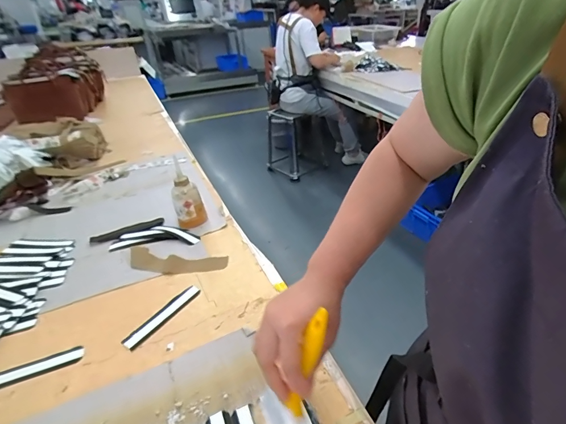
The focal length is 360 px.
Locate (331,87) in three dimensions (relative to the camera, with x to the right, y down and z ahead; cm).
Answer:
(30.9, -78.5, 221.3)

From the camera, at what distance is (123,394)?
1.620 feet

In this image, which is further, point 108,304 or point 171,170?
point 171,170

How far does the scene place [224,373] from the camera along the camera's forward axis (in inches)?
19.86

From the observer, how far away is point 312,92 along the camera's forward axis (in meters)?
2.320

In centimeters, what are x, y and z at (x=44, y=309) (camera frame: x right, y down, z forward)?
(-40.8, 16.8, 65.5)

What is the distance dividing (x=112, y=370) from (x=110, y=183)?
694 mm

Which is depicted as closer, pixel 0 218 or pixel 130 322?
pixel 130 322

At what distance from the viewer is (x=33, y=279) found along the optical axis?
72.2 cm

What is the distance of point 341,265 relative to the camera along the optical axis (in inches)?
15.19

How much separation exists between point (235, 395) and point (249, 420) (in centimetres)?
4.1

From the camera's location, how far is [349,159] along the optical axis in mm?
2711

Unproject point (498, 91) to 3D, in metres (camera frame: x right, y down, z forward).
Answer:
(0.130, -0.073, 0.203)

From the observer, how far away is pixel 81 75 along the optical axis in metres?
1.611

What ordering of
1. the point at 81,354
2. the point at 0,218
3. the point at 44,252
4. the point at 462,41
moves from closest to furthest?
the point at 462,41 < the point at 81,354 < the point at 44,252 < the point at 0,218

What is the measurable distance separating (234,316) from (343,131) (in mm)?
2072

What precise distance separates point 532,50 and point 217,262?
2.049 feet

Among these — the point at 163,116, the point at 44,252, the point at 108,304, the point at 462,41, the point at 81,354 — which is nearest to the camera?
the point at 462,41

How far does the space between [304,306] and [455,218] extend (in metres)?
0.183

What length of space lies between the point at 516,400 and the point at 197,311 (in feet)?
1.682

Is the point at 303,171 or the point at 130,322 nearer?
the point at 130,322

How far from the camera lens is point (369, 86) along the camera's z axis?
1.847 meters

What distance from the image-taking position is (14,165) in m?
1.030
